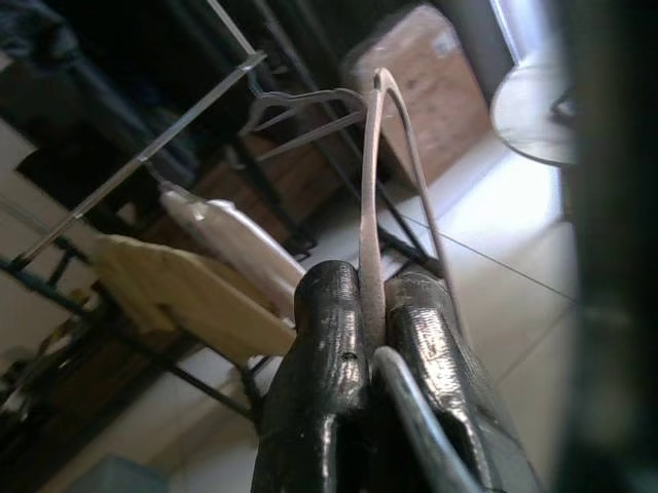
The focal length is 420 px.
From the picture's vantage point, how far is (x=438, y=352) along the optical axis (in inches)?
2.55

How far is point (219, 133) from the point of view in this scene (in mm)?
970

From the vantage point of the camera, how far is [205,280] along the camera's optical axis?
0.843 metres

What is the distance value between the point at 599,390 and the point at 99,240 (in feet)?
3.355

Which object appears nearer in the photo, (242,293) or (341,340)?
(341,340)

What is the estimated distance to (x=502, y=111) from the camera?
2.627ft

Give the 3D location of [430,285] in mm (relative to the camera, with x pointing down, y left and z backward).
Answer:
(8, -19, -84)

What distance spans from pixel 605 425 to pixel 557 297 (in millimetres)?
292

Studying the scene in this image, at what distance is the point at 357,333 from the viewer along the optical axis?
7.0 centimetres

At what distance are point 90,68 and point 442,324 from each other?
0.989 meters

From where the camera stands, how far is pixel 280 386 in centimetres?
6.7

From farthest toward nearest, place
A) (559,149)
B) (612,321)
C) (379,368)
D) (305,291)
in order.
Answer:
(612,321) → (559,149) → (305,291) → (379,368)

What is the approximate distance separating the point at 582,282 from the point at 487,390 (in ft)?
3.339

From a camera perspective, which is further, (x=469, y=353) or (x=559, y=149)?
(x=559, y=149)

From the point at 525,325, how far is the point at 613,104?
50.4cm

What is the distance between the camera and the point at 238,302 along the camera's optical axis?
0.863 metres

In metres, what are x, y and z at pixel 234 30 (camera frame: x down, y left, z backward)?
(-0.455, 0.207, -0.868)

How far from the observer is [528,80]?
0.818 metres

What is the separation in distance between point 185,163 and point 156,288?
11.32 inches

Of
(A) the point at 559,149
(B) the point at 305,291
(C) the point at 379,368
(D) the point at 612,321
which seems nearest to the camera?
(C) the point at 379,368

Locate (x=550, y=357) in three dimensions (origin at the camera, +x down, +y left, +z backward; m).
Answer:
(0.230, -0.448, -0.861)

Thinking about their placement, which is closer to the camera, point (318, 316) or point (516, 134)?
point (318, 316)

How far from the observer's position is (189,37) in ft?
2.705
